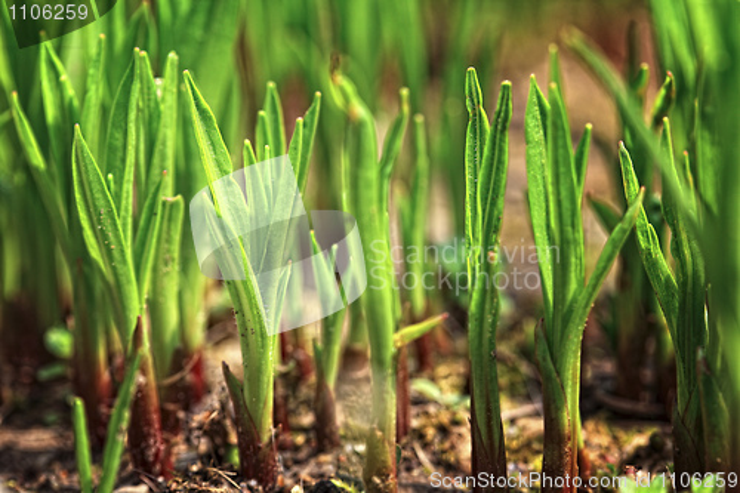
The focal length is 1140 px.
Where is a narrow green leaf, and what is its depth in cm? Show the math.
Location: (564, 213)
Edge pixels: (555, 86), (558, 347)
Size in the image = sqrt((558 - 555)^2 + (347 - 86)^2) = 261 px
True size: about 7.4 cm
Depth = focal length * true size / size in the image = 1140 * 7.4 / 261 = 32.3 cm
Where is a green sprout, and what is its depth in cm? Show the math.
Location: (563, 267)
Edge pixels: (554, 51), (569, 489)
Size in the image = sqrt((569 - 554)^2 + (489 - 51)^2) = 438 px
True size: about 12.6 cm
Depth = focal length * true size / size in the image = 1140 * 12.6 / 438 = 32.8 cm
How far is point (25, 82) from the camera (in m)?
0.39
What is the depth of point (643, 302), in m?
0.41
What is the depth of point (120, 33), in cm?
39.6
